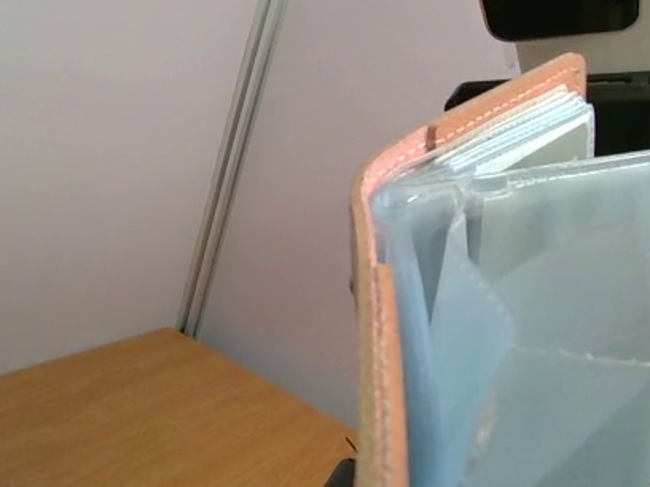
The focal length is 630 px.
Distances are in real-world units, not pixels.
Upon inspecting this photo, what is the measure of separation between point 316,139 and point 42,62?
1.198 ft

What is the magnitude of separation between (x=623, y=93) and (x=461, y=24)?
0.682 meters

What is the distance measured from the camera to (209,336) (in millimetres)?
1041

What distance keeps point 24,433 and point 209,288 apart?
1.279ft

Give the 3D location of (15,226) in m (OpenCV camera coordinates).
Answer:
(-0.343, -0.018, 0.731)

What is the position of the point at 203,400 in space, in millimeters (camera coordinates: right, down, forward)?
(-161, 210, 842)

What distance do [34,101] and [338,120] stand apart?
15.11 inches

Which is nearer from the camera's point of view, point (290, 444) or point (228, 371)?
point (290, 444)

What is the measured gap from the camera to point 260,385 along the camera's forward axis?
91.9 cm

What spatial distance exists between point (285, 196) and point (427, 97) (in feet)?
0.850

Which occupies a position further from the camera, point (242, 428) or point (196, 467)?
point (242, 428)

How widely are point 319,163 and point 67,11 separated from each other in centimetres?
36.8

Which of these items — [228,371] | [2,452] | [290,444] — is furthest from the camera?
[228,371]

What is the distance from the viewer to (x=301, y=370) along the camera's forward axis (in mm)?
955

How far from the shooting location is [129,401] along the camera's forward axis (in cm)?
79.5

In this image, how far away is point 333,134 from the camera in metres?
0.903

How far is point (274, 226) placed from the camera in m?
0.962

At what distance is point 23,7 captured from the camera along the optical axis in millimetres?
647

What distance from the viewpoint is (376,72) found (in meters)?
0.864

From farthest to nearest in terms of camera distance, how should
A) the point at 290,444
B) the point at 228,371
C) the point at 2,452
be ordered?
the point at 228,371 → the point at 290,444 → the point at 2,452

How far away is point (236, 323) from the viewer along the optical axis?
1010mm

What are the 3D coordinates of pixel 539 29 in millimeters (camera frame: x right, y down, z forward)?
(60, -60, 172)

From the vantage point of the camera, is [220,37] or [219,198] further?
[219,198]
